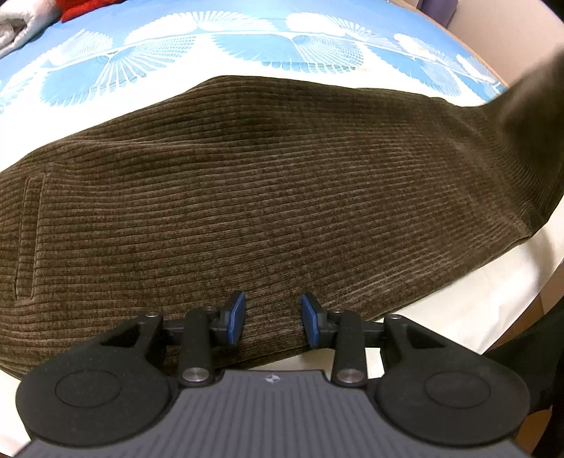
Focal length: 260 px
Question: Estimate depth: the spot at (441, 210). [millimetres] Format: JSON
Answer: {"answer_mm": 219}

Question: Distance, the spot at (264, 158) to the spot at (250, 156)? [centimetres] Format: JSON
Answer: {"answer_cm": 1.2}

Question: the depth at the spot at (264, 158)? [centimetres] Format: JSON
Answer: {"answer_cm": 20.4}

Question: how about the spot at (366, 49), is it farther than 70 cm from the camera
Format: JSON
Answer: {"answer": false}

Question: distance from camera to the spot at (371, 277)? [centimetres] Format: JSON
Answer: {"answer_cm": 18.0}

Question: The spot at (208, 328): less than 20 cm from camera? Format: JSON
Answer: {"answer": true}

